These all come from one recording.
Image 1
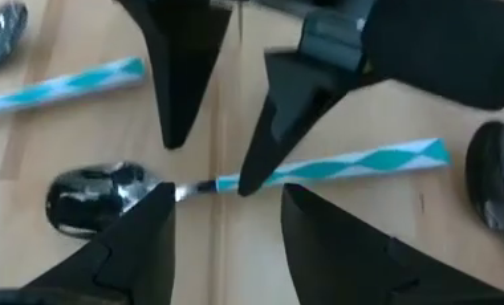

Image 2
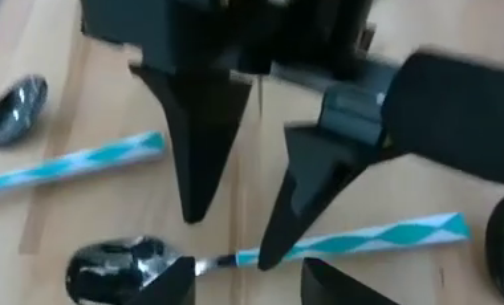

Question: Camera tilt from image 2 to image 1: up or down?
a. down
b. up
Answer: a

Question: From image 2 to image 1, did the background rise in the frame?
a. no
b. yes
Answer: b

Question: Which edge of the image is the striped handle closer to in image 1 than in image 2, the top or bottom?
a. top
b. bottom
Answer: a

